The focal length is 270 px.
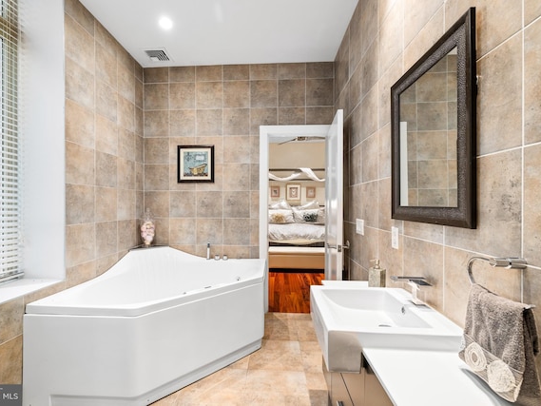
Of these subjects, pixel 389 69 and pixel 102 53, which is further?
pixel 102 53

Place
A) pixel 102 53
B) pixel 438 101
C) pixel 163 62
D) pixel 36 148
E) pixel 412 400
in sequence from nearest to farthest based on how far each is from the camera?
pixel 412 400 < pixel 438 101 < pixel 36 148 < pixel 102 53 < pixel 163 62

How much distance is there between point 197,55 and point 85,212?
1.90 m

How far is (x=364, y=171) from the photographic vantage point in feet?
6.58

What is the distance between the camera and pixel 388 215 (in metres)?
1.60

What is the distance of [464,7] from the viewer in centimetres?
98

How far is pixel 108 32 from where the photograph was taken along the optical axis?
2.42 meters

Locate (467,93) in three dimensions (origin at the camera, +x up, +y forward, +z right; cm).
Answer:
(36, 92, 65)

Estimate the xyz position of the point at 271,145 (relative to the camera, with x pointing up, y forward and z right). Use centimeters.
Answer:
(140, 655, 1)

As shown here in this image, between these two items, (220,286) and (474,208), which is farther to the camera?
(220,286)

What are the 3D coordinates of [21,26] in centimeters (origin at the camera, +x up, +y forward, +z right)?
(125, 186, -177)

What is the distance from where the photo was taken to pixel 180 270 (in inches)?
115

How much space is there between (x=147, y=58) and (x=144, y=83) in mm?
301

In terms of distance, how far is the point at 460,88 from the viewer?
956 millimetres

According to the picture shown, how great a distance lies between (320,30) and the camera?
245 cm

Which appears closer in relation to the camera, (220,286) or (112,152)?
(220,286)

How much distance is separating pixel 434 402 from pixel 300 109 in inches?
112

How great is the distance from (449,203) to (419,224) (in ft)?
0.83

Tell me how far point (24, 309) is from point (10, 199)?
2.52ft

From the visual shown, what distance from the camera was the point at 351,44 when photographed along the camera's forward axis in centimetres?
231

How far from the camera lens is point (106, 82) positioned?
2.39m

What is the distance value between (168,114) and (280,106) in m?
1.27

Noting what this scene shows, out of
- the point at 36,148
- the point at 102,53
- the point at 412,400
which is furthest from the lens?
the point at 102,53
